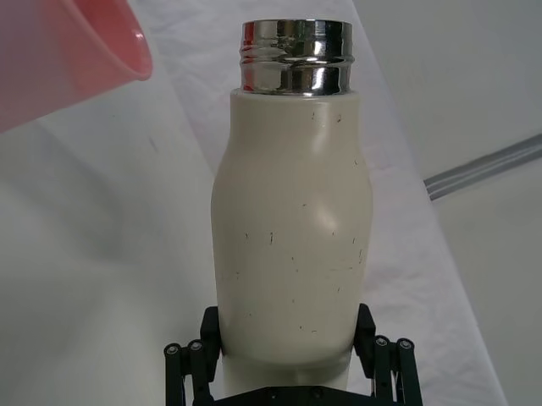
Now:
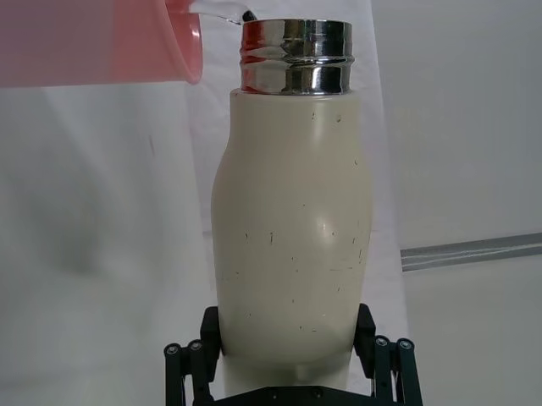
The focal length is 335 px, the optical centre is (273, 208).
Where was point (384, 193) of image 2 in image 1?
[390, 126]
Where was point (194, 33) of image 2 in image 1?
[137, 35]
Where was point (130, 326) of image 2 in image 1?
[175, 299]
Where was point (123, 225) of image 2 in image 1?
[144, 218]
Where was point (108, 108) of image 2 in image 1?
[102, 123]
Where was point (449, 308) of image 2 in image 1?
[491, 222]
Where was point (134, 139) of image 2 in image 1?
[134, 143]
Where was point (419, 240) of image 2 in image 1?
[444, 164]
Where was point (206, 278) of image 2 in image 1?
hidden
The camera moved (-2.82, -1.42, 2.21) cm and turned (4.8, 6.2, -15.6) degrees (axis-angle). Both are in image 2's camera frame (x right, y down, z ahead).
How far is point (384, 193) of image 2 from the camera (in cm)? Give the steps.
Match in image 1: (390, 126)
Lens distortion: small
Corrected for the turn = (390, 126) rotated by (-4.8, -6.2, 15.6) degrees = (363, 185)
Parallax in x = 363 - 384 = -21 px
Pixels from centre = 363 - 273 = 90 px
Depth = (focal length × move right - pixels from centre × move ahead) / parallax = (335 × (-2.82) - 90 × 2.21) / (-21) = (-944.7 - 198.9) / (-21) = -1143.6 / (-21) = 54.5 cm
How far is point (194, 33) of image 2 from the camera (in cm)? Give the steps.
Match in image 1: (137, 35)
Lens distortion: small
Corrected for the turn = (137, 35) rotated by (-4.8, -6.2, 15.6) degrees = (149, 28)
Parallax in x = 149 - 194 = -45 px
Pixels from centre = 149 - 273 = -124 px
Depth = (focal length × move right - pixels from centre × move ahead) / parallax = (335 × (-2.82) - (-124) × 2.21) / (-45) = (-944.7 - (-274.04)) / (-45) = -670.66 / (-45) = 14.9 cm
